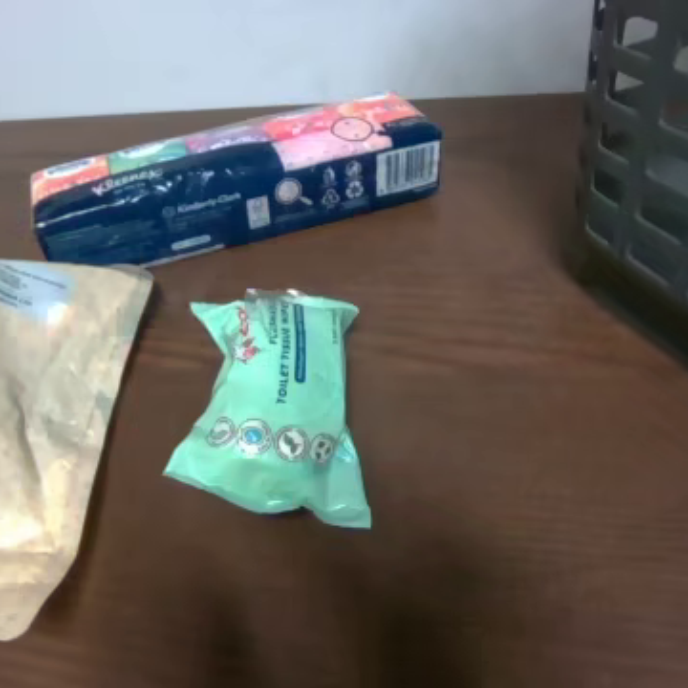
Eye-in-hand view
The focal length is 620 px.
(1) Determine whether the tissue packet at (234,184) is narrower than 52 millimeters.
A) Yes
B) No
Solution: B) No
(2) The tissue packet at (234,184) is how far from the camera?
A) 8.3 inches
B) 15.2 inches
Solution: B) 15.2 inches
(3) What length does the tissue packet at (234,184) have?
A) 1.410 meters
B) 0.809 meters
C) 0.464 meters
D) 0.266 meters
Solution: D) 0.266 meters
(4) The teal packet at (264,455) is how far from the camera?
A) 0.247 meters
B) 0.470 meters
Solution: A) 0.247 meters
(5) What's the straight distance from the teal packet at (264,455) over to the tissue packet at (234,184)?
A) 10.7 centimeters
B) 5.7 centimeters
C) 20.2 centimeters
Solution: C) 20.2 centimeters
